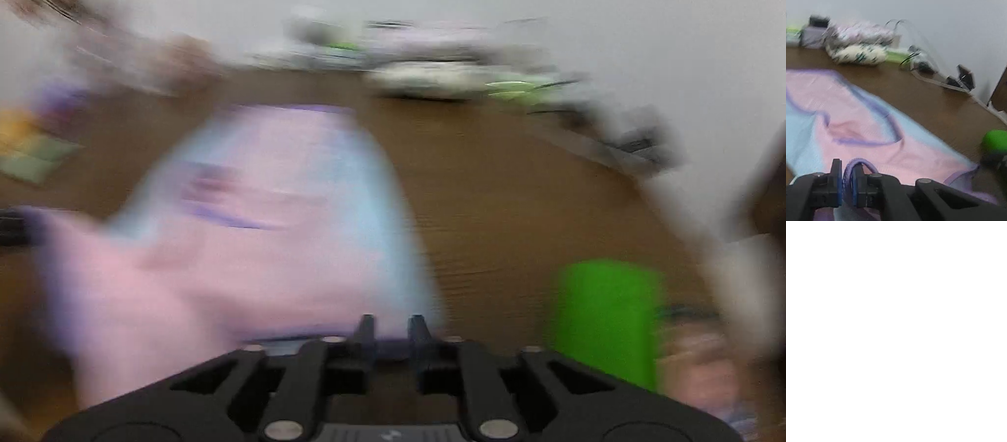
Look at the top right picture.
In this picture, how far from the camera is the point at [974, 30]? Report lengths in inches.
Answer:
Approximately 40.7 in.
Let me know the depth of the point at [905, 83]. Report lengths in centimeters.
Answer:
Its depth is about 58.7 cm.
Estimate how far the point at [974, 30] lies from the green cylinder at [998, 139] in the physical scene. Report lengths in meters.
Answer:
Straight line: 0.800 m.
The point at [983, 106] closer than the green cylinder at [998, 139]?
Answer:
No
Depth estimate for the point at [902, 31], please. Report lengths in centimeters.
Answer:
Its depth is about 86.1 cm.
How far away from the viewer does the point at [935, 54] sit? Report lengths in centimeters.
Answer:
The depth is 99.2 cm.
